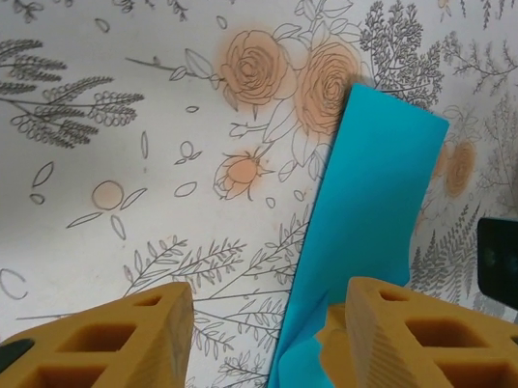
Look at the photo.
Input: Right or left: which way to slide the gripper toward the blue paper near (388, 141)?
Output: Right
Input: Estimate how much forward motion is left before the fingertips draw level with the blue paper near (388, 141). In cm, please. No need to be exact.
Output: ~11 cm
